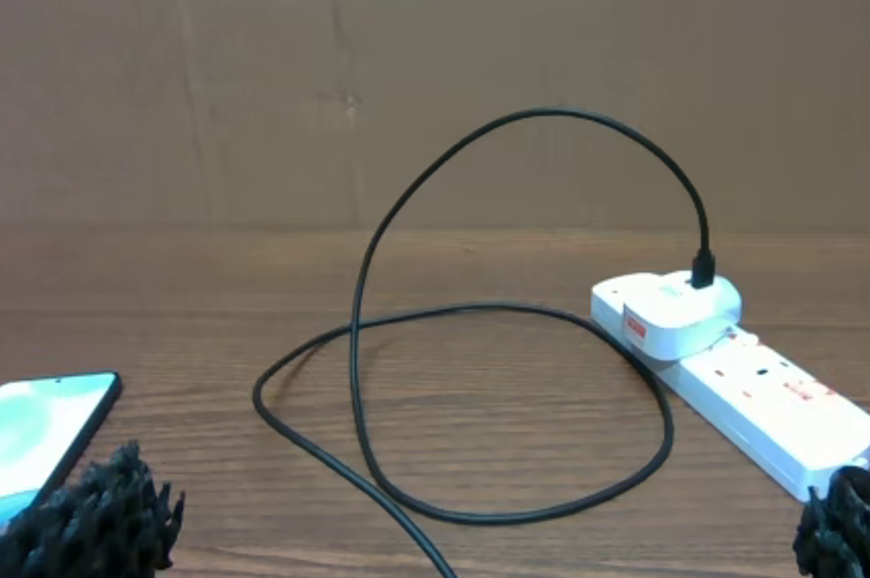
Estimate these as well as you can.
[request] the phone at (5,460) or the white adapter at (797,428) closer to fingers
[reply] white adapter
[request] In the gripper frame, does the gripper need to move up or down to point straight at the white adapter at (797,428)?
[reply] down
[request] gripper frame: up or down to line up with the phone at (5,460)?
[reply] down
